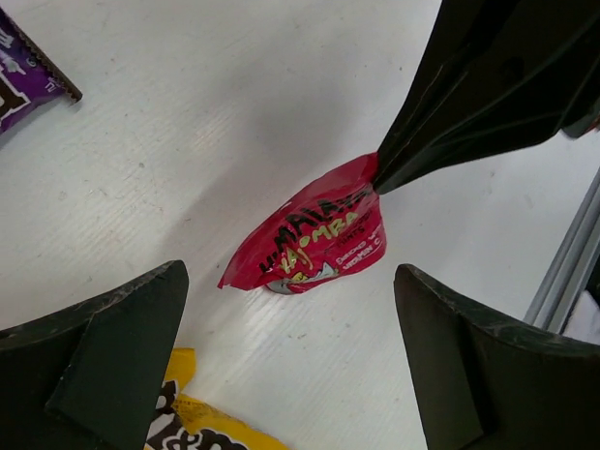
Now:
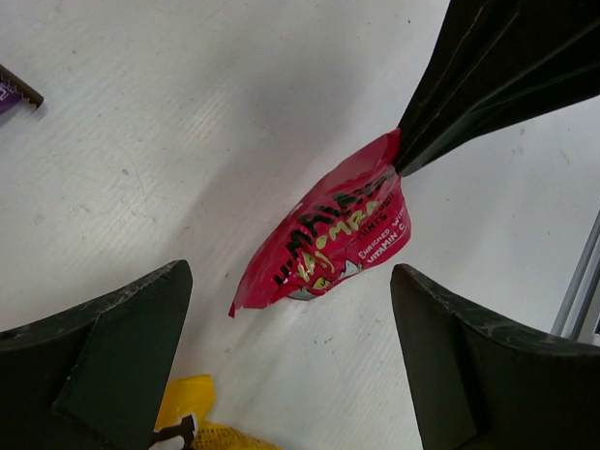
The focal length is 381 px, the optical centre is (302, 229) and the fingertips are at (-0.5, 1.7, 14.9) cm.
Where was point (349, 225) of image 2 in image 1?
[330, 231]
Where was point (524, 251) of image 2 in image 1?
[487, 278]
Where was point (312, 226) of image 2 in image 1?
[298, 226]
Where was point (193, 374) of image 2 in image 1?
[179, 346]
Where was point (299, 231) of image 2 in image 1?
[286, 228]
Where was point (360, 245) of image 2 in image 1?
[338, 251]
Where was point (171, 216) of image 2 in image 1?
[176, 208]
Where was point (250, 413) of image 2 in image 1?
[224, 393]
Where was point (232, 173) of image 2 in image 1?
[233, 178]
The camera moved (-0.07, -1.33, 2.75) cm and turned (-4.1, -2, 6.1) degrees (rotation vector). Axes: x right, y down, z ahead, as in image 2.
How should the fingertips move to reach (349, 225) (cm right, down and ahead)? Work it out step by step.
In image 1: (330, 231)
Lens distortion: small
With the camera's turn undone = (330, 231) rotated by (4.1, 2, -6.1) degrees = (342, 200)
Parallax in y = 200 - 225 = -25 px
Pixels from centre = 200 - 229 = -29 px
Depth = (focal length * move down - pixels from centre * move ahead) / parallax = (381 * (-1.33) - (-29) * 2.75) / (-25) = (-506.73 - (-79.75)) / (-25) = -426.98 / (-25) = 17.1 cm
Right of the camera = (x - centre x) * depth / focal length = (349 - 302) * 17.1 / 381 = 2.1 cm
Down from the camera = (y - centre y) * depth / focal length = (225 - 229) * 17.1 / 381 = -0.2 cm
Offset = (right, down, depth) - fingertips = (2.1, -0.2, 17.1) - (-0.5, 1.7, 14.9) = (2.6, -1.9, 2.2) cm
If I closed now, would that point be between the fingertips? no
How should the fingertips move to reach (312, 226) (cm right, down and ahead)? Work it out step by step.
In image 1: (298, 226)
Lens distortion: small
With the camera's turn undone = (298, 226) rotated by (4.1, 2, -6.1) degrees = (310, 198)
Parallax in y = 198 - 226 = -28 px
Pixels from centre = 198 - 229 = -31 px
Depth = (focal length * move down - pixels from centre * move ahead) / parallax = (381 * (-1.33) - (-31) * 2.75) / (-28) = (-506.73 - (-85.25)) / (-28) = -421.48 / (-28) = 15.1 cm
Right of the camera = (x - centre x) * depth / focal length = (312 - 302) * 15.1 / 381 = 0.4 cm
Down from the camera = (y - centre y) * depth / focal length = (226 - 229) * 15.1 / 381 = -0.1 cm
Offset = (right, down, depth) - fingertips = (0.4, -0.1, 15.1) - (-0.5, 1.7, 14.9) = (0.9, -1.8, 0.2) cm
If I closed now, would that point be between the fingertips? maybe
